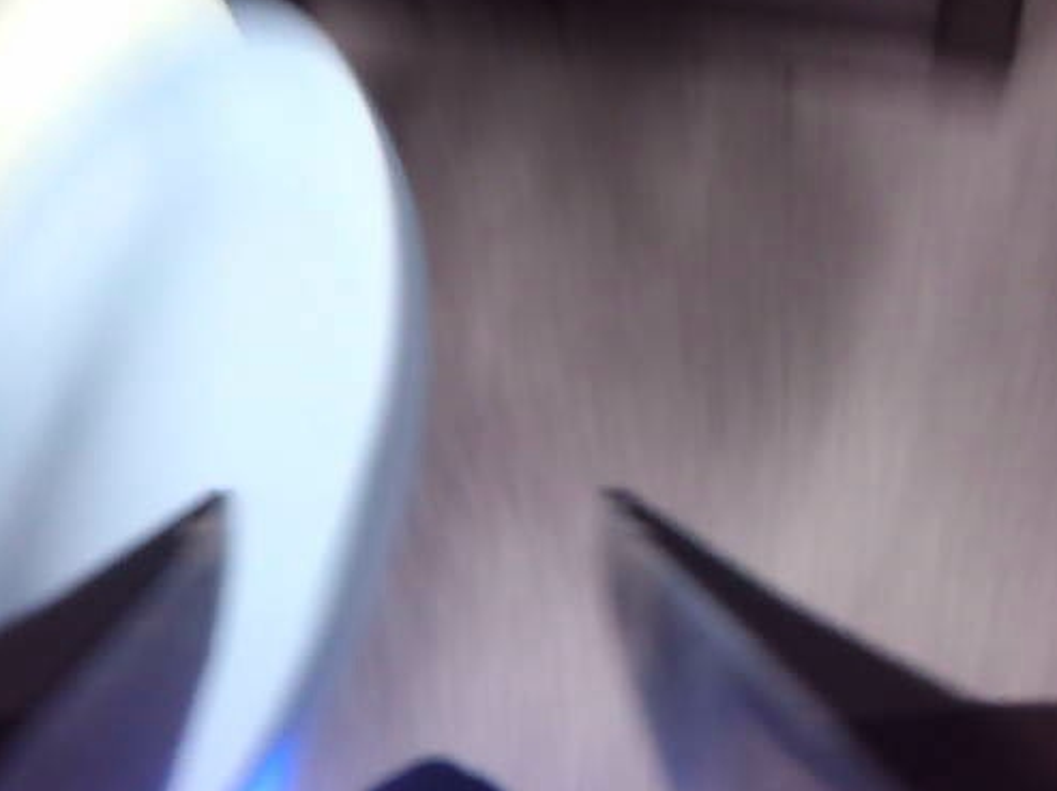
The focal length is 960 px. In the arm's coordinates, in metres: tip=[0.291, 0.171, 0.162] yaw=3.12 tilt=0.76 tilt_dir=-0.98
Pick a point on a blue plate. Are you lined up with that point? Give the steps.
Blue plate: at (149, 419)
Spot straight below the gripper: (681, 532)
Offset right in the image: about -0.117 m
Offset up in the image: about 0.027 m
Image right, in the arm's axes = (cos(yaw), sin(yaw)) = (cos(3.12), sin(3.12)) = (-1.000, 0.022)
Image up, in the arm's axes = (-sin(yaw), cos(yaw)) = (-0.022, -1.000)
Move = offset right * image right + offset up * image up = -0.117 * (-1.000, 0.022) + 0.027 * (-0.022, -1.000) = (0.116, -0.030) m
Target = tip + move = (0.291, 0.171) + (0.116, -0.030) = (0.407, 0.141) m
Distance to move = sqrt(0.116^2 + (-0.030)^2) = 0.120 m
Lined up (within 0.02 m)? 0.120 >= 0.02, so no
